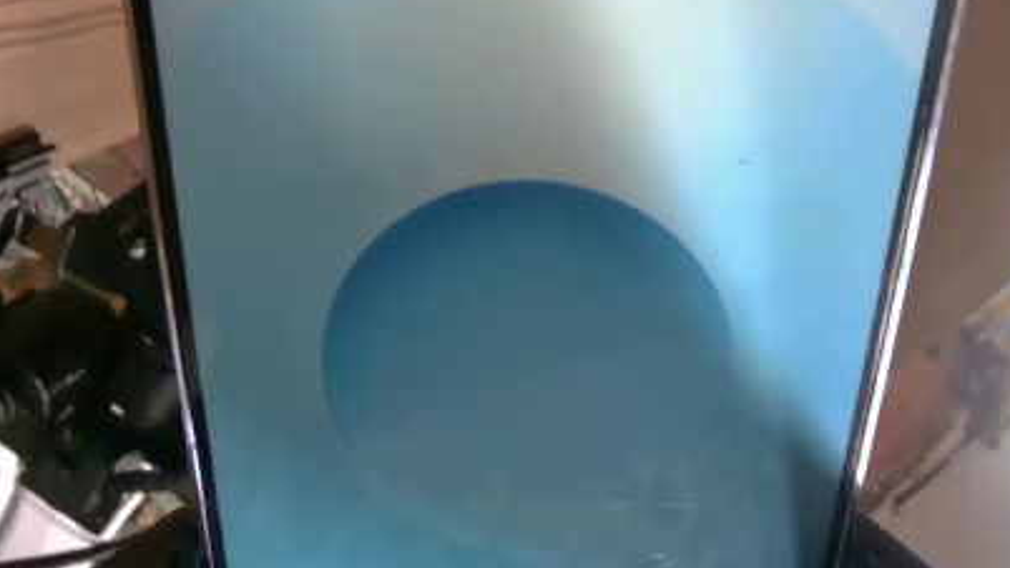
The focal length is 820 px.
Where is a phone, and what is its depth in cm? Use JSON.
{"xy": [543, 94], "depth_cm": 7.2}
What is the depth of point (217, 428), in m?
0.084
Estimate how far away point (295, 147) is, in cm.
7.5
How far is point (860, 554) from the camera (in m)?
0.086
